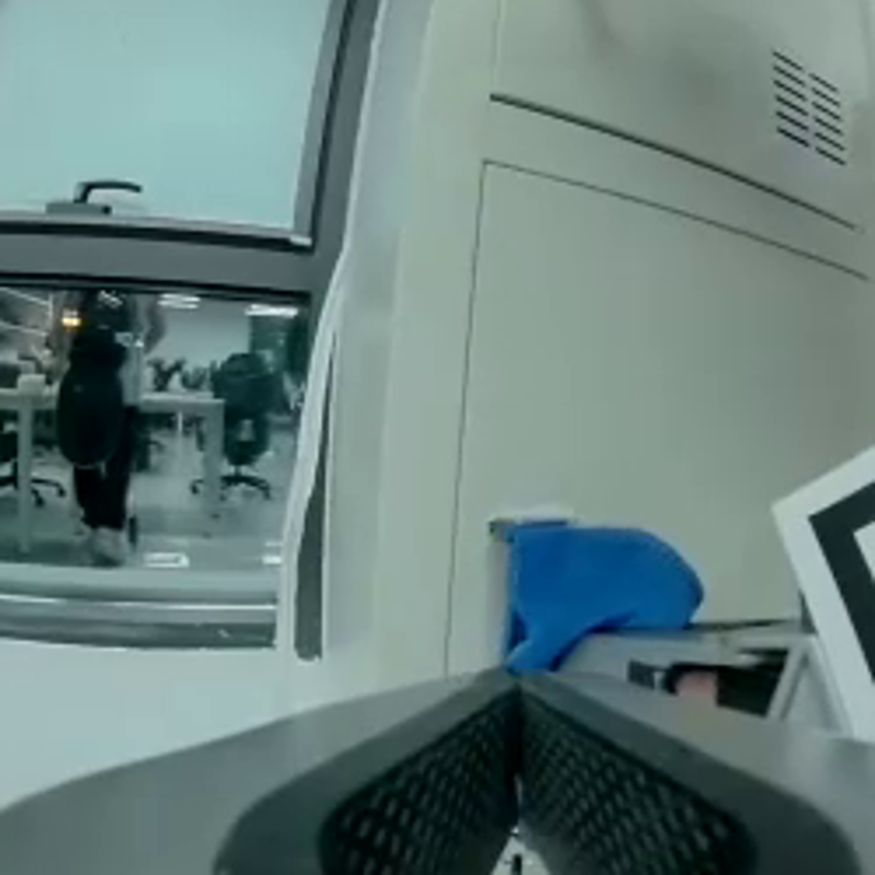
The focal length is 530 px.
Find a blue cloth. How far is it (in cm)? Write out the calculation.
Pixel: (575, 579)
Endpoints: (509, 596), (701, 596)
Span in the image = 701 - 509 = 192 px
True span ≈ 7.7 cm
Depth = focal length · true span / span in the image = 530 · 7.7 / 192 = 21.3 cm
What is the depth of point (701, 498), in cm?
25.4
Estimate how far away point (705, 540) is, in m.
0.256
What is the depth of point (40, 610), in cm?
72.0
